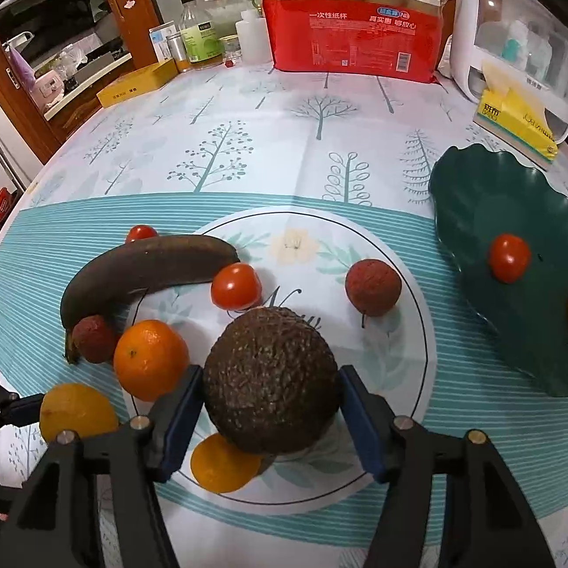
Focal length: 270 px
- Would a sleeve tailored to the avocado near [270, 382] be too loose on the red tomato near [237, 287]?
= yes
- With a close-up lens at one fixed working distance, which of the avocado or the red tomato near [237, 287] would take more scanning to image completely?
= the avocado
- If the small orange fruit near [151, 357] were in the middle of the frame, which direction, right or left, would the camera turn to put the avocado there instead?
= right
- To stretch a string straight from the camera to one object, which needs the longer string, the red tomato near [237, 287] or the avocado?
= the red tomato
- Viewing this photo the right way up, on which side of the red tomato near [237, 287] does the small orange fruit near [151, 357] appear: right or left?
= left
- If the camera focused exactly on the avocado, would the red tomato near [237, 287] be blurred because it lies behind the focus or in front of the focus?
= behind the focus
